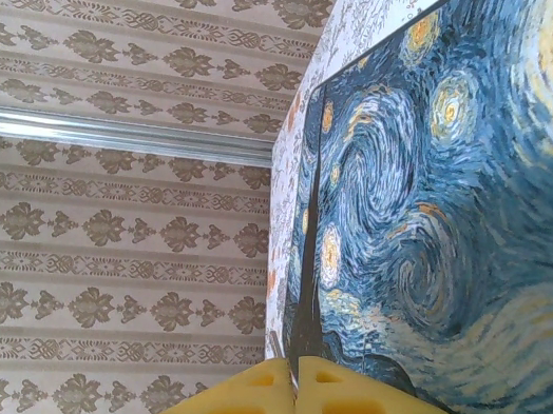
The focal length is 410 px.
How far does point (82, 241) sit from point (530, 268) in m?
0.774

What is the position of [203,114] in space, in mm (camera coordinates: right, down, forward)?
(-133, -168, 757)

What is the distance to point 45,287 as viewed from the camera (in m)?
0.706

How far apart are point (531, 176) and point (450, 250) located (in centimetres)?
2.6

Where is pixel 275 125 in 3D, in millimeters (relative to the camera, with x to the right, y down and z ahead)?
(-1, -152, 783)

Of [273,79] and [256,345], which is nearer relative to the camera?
[273,79]

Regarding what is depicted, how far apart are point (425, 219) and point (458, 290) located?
0.022 m

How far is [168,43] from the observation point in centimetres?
58.5

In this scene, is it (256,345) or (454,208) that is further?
(256,345)

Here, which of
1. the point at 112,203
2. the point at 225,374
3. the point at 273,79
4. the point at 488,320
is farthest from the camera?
the point at 112,203

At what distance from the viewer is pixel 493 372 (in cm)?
8.0

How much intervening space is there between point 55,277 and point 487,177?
0.767 m

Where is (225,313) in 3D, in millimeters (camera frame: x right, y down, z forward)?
(-93, 194, 748)

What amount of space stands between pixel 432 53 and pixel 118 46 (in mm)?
580

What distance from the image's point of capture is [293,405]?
0.068 m

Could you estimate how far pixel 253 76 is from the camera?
0.647 meters

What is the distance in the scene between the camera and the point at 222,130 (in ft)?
2.653

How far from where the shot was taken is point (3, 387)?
0.648 meters

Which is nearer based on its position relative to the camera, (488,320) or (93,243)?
(488,320)

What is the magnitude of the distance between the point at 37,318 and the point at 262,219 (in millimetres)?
425

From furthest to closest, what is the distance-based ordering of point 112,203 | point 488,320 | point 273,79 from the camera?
point 112,203 → point 273,79 → point 488,320

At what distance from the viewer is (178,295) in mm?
743

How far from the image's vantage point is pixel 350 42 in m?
0.382
